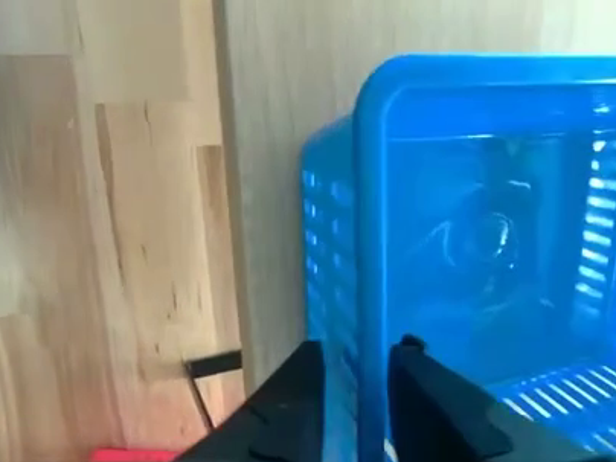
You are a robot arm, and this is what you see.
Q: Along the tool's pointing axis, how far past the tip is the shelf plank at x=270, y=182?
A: I'd say 3.0 centimetres.
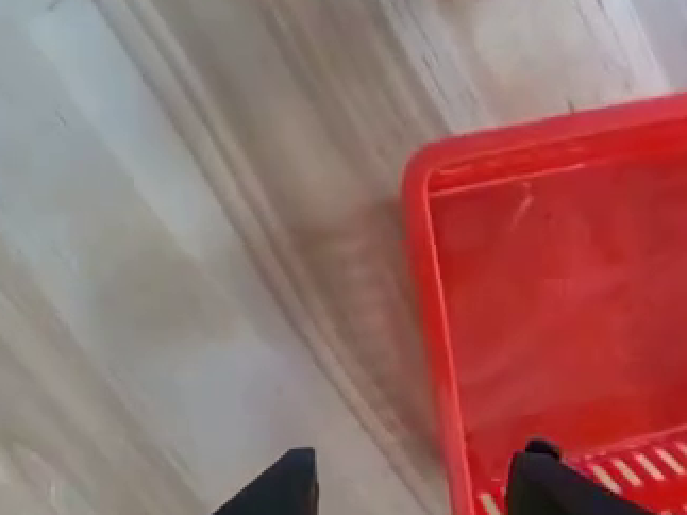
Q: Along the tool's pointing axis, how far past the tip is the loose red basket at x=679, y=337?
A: I'd say 10.5 centimetres.
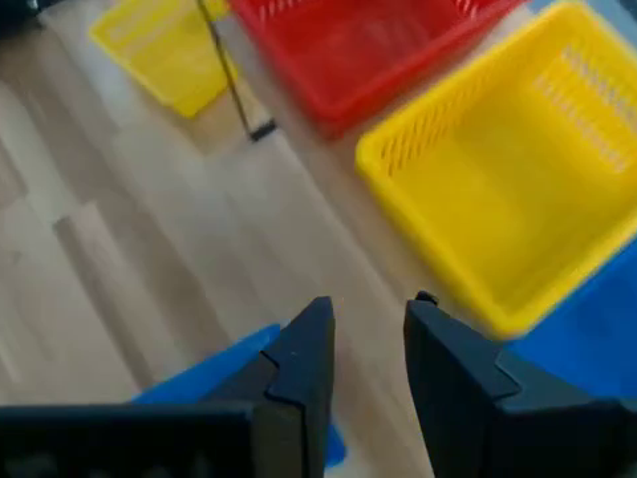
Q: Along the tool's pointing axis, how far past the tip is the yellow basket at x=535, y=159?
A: I'd say 16.9 centimetres.
